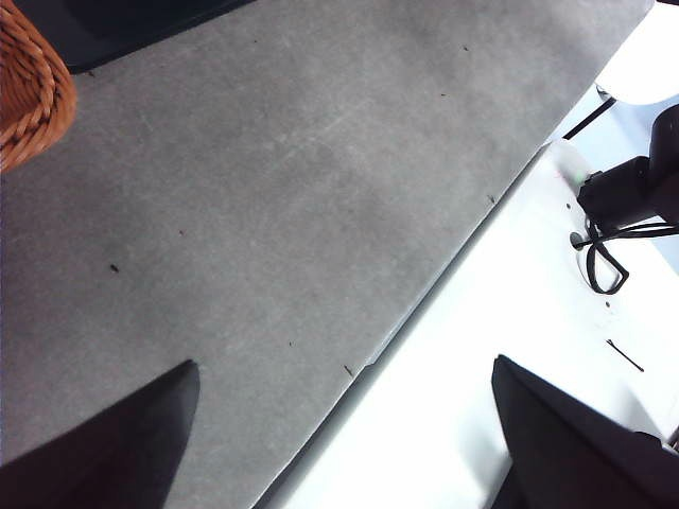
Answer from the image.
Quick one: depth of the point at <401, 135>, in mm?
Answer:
Roughly 407 mm.
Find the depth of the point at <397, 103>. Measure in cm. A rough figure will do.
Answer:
Approximately 41 cm.
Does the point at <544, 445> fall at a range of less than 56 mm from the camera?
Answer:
no
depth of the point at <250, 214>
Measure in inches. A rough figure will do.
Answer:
Maybe 13 in.
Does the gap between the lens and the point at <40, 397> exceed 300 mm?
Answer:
no
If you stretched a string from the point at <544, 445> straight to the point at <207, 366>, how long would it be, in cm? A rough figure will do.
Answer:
They're about 22 cm apart.
